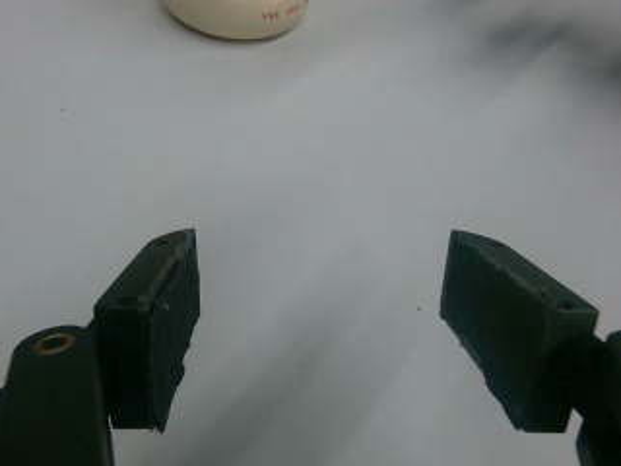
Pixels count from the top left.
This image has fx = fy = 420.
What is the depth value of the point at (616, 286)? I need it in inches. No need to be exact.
9 inches.
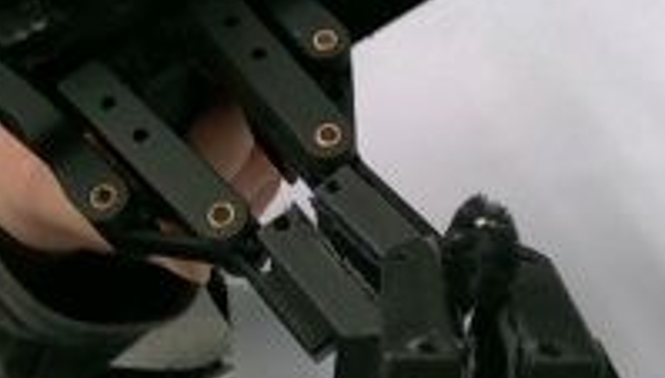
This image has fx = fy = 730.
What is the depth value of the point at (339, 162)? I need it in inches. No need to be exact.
6 inches.
